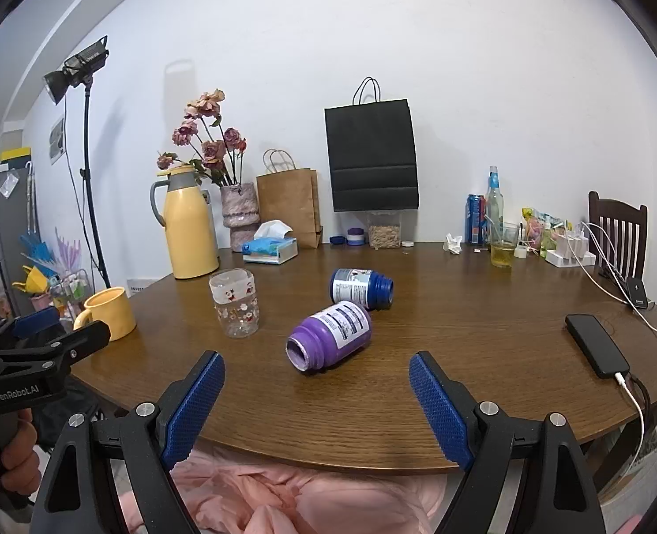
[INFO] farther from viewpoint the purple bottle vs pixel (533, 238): pixel (533, 238)
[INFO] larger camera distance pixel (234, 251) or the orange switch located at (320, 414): orange switch not found
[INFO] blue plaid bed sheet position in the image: no blue plaid bed sheet visible
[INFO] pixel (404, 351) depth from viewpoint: 32.6 cm
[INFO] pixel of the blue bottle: (361, 288)
